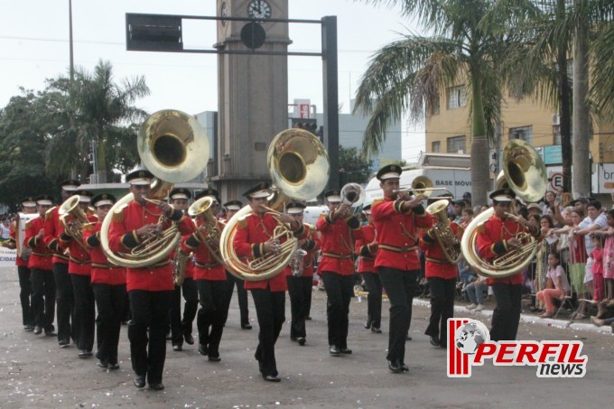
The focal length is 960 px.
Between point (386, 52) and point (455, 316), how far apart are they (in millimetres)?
6436

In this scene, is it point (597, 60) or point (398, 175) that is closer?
point (398, 175)

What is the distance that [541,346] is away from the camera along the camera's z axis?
25.3 feet

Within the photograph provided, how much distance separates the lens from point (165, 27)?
17891mm

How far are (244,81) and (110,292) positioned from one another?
3098 cm

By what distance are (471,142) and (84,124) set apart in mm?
27655

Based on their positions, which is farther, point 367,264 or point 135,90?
point 135,90

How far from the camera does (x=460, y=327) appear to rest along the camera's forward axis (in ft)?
30.1

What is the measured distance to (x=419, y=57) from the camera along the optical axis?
19.1 m

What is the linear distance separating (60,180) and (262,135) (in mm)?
18317

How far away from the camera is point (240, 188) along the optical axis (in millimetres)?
40875

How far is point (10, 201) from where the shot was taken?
58.1 metres

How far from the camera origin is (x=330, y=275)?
11.5 m

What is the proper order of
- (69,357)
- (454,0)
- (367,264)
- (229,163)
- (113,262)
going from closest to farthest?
(113,262)
(69,357)
(367,264)
(454,0)
(229,163)

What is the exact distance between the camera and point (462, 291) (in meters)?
16.7

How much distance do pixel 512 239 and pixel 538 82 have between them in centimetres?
934

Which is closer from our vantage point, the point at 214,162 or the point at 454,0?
the point at 454,0

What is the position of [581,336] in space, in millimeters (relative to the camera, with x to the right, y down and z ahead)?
(3477, 1673, 12141)

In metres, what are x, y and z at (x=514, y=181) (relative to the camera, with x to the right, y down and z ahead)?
(2.24, -0.24, 10.34)

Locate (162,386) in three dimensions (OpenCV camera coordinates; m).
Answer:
(-1.32, 1.67, 8.73)

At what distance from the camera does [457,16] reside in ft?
60.2

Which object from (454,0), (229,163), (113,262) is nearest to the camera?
(113,262)

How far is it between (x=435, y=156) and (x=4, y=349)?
18.1 meters
